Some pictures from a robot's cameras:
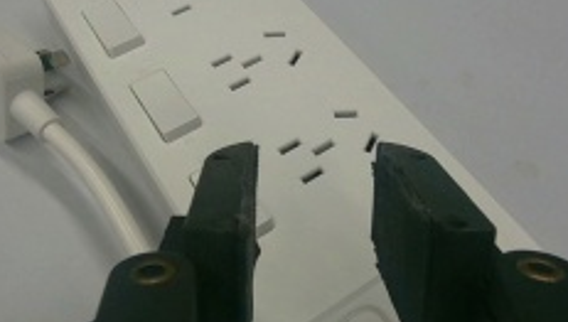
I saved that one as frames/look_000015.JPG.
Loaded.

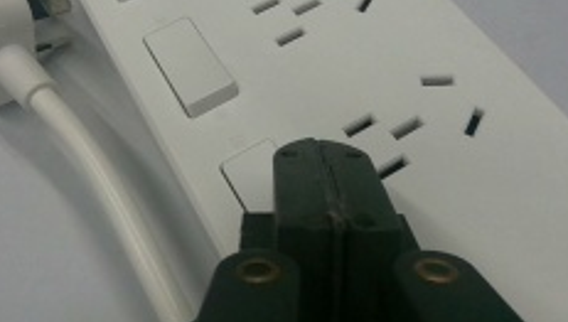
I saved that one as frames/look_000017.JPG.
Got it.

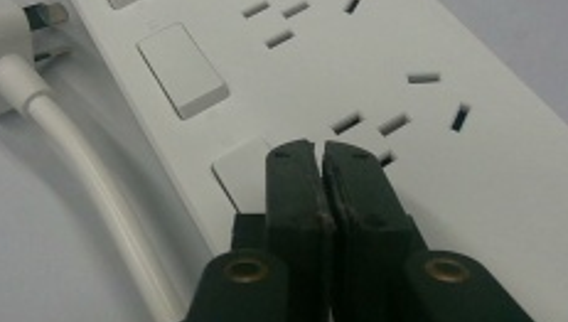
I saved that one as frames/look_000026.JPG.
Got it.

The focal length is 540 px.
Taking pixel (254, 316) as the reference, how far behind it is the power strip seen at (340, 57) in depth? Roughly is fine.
About 7 cm

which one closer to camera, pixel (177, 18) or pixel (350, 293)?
Pixel (350, 293)

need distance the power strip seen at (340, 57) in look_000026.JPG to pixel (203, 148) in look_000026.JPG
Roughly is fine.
About 4 cm

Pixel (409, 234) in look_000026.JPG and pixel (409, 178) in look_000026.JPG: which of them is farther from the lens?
Pixel (409, 178) in look_000026.JPG

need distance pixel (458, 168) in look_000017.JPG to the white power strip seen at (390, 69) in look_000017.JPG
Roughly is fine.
About 3 cm

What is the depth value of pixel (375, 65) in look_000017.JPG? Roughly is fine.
About 13 cm

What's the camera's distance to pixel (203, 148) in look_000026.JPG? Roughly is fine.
About 13 cm

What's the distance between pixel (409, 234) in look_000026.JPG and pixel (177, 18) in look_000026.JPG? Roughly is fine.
About 10 cm

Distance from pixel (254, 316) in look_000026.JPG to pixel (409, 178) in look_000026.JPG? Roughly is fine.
About 7 cm

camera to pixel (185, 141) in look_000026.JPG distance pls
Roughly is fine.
About 13 cm

